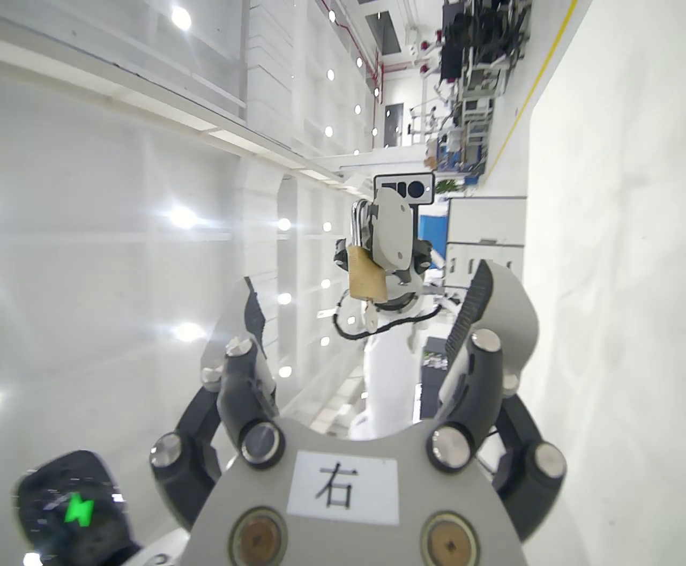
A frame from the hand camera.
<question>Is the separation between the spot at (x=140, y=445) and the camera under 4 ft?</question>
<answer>nope</answer>
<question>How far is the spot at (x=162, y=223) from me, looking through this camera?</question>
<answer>around 8.9 ft</answer>
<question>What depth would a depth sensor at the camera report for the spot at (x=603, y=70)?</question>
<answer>around 0.8 ft</answer>
